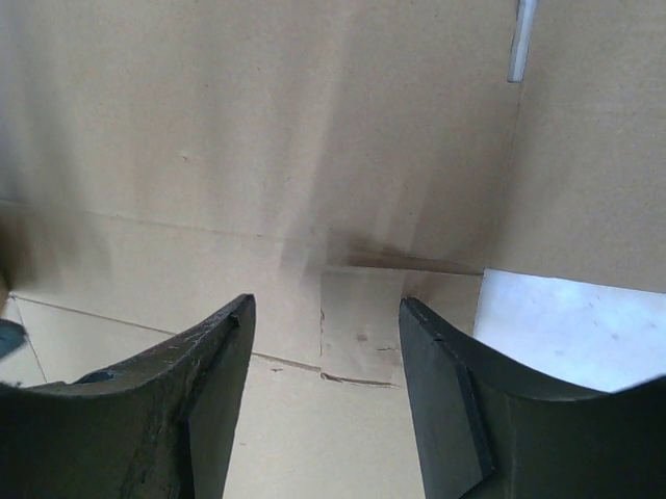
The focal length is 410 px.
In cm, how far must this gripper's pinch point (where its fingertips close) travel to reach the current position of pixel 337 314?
2.3

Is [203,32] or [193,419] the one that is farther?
[203,32]

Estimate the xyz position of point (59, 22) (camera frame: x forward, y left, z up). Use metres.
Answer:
(0.155, 0.105, 0.088)

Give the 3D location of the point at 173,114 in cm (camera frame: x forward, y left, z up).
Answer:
(15.6, 6.1, 5.3)

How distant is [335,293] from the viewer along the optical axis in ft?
0.54

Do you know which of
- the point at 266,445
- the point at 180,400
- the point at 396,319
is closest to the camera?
the point at 180,400

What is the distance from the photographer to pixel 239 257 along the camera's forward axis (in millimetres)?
174

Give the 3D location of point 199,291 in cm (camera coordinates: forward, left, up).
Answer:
(19.0, 6.2, -1.8)

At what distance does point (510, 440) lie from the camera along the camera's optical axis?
0.199 feet

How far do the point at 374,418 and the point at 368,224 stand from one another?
0.10 m

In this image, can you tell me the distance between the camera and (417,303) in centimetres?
13.6

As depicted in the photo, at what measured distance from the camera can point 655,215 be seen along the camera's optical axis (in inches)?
4.68

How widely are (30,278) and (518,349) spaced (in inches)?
9.94

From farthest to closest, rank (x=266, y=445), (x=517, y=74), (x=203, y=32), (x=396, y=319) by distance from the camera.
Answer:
(x=266, y=445)
(x=396, y=319)
(x=203, y=32)
(x=517, y=74)

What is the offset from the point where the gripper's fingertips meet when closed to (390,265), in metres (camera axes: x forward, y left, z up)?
(0.004, -0.025, 0.015)

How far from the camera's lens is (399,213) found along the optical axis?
0.471 ft

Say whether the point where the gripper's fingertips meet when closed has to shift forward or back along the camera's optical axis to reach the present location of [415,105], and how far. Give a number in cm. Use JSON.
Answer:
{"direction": "back", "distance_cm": 2.2}

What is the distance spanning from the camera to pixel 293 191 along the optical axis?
15.3cm

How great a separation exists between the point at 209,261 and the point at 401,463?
13.2 cm

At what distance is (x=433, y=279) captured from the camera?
5.89 inches

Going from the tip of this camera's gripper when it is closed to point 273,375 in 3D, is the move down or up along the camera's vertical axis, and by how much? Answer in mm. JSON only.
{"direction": "down", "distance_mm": 39}

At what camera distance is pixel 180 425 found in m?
0.08

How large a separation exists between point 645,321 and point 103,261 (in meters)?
0.23

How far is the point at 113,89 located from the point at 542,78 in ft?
0.50

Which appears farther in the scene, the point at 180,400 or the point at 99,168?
the point at 99,168

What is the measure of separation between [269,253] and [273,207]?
0.067 ft
